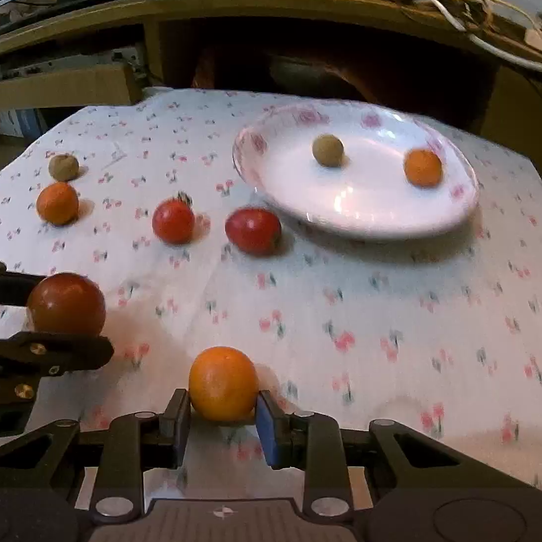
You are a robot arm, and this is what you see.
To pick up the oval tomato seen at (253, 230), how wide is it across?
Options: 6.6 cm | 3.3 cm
3.3 cm
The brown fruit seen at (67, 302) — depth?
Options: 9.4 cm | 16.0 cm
16.0 cm
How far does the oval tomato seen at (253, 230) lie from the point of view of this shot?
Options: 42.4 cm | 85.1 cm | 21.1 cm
21.1 cm
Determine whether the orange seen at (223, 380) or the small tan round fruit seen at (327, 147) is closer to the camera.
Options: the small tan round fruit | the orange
the orange
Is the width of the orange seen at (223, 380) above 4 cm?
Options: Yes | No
No
